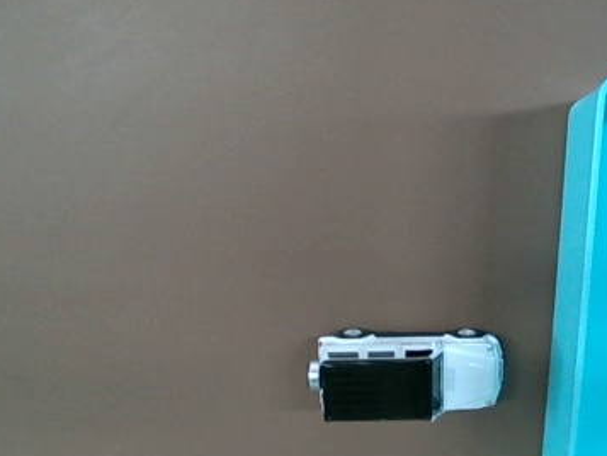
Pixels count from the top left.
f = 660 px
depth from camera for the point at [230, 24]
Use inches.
About 17.6 in.
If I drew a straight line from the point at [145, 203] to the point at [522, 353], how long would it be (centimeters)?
About 28.4 cm.
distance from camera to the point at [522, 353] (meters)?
About 0.450 m.
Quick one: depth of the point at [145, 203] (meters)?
About 0.472 m.
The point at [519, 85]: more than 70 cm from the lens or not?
No.
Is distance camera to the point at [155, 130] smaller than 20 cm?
No.
